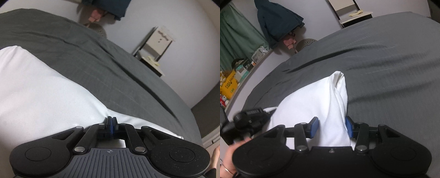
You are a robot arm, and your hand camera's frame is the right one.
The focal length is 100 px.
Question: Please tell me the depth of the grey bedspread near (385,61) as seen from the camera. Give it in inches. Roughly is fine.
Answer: The camera is 8 in from the grey bedspread near (385,61).

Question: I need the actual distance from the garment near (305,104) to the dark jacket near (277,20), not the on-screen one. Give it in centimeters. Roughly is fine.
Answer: Somewhere around 140 cm.

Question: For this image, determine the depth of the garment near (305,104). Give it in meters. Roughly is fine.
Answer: It's 0.20 m away.

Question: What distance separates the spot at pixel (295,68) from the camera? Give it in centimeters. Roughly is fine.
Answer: About 39 cm.

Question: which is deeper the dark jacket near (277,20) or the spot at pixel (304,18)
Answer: Farther: the spot at pixel (304,18)

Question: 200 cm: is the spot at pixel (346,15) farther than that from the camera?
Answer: nope

